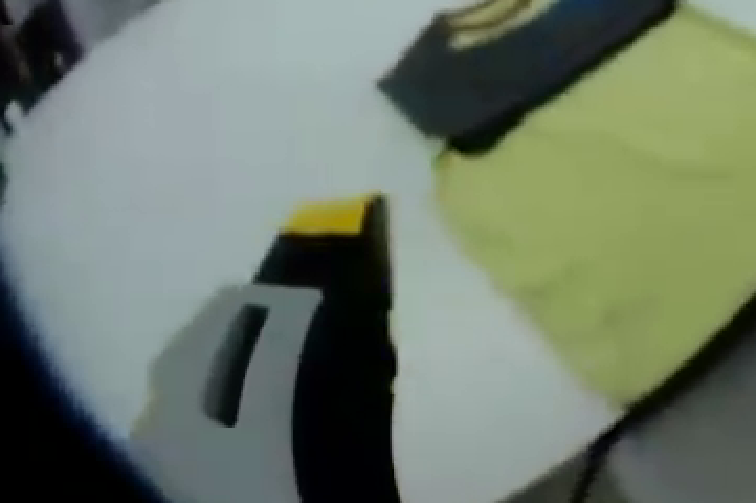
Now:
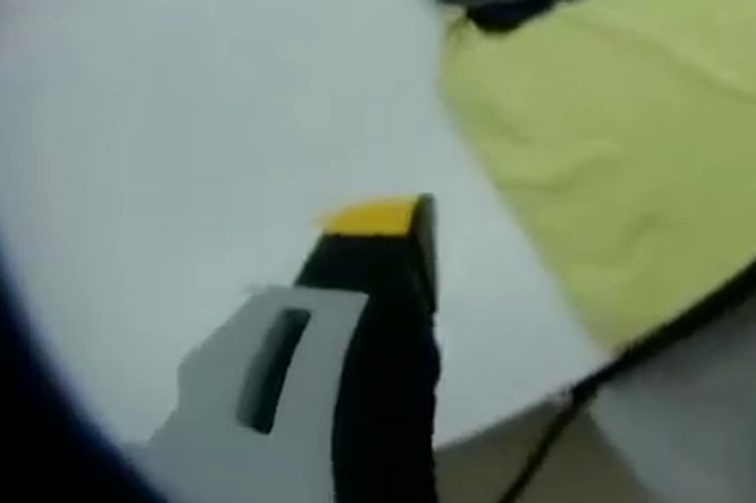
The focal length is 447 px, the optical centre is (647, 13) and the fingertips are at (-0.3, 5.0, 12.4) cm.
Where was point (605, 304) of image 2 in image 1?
[606, 374]
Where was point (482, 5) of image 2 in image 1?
[461, 131]
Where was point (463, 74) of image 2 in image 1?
[454, 199]
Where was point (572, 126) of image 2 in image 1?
[554, 231]
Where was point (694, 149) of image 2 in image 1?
[661, 233]
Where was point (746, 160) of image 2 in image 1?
[710, 234]
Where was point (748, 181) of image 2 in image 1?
[714, 253]
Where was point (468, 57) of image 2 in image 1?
[455, 182]
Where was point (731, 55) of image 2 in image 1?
[688, 134]
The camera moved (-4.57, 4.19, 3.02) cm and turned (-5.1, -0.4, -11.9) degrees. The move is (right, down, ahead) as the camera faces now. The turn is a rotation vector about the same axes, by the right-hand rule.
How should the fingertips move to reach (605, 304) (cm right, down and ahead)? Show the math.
Same point in image 1: (606, 374)
Lens distortion: too large to triangulate
Depth ≈ 18.8 cm
Right of the camera ≈ -2.1 cm
Down from the camera ≈ 14.5 cm
From the fingertips = (right, down, depth) - fingertips = (-2.1, 14.5, 18.8) - (-0.3, 5.0, 12.4) = (-1.8, 9.5, 6.4) cm
If I closed now, would that point be between the fingertips? no
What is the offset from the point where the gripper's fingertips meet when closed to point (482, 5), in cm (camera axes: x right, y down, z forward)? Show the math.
Same point in image 1: (461, 131)
Lens distortion: too large to triangulate
Depth ≈ 32.2 cm
Right of the camera ≈ -12.5 cm
Down from the camera ≈ -0.6 cm
From the fingertips = (right, down, depth) - fingertips = (-12.5, -0.6, 32.2) - (-0.3, 5.0, 12.4) = (-12.2, -5.6, 19.8) cm
If I closed now, would that point be between the fingertips? no
